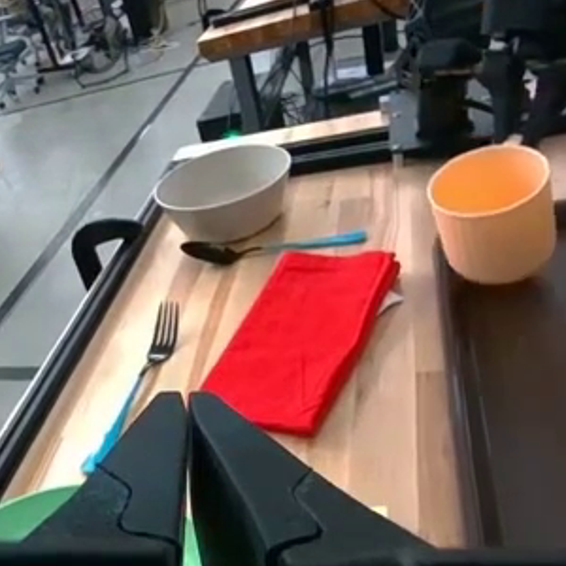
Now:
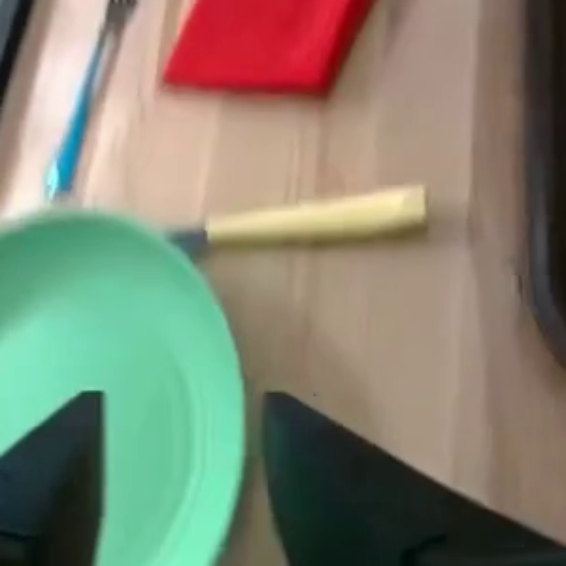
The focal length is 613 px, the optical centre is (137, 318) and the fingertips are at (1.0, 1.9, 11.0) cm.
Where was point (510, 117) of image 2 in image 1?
[444, 471]
